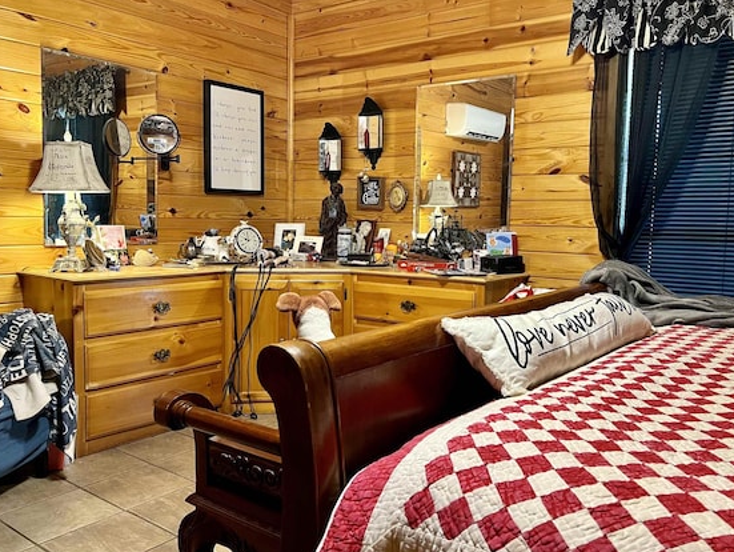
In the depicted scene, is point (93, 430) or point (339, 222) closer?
point (93, 430)

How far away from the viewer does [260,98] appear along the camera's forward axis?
13.9ft

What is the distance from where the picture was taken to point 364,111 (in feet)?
13.2

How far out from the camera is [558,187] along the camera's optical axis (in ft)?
10.9

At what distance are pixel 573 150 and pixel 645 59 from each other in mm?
523

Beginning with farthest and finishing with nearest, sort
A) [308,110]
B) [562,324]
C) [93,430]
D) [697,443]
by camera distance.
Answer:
[308,110]
[93,430]
[562,324]
[697,443]

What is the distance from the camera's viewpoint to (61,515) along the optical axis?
7.83ft

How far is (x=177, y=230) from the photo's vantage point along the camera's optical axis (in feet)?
12.6

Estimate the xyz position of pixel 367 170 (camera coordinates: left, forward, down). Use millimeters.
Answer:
(-1, 4103, -658)

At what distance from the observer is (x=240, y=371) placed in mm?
3564

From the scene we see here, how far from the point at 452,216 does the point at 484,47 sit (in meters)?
0.93

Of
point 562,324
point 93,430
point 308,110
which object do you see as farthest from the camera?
point 308,110

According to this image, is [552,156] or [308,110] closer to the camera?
[552,156]

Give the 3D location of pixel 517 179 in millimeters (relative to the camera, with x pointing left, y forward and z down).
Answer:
(-797, 3469, -511)

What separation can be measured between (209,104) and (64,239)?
1215mm

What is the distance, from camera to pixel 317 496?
45.8 inches

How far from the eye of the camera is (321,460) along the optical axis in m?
1.16

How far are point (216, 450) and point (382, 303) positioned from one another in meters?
1.92

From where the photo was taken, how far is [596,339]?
1.76 metres

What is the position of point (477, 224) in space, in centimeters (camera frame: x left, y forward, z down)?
(-60, 357, -28)

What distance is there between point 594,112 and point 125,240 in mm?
2468

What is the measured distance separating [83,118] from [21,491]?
178cm
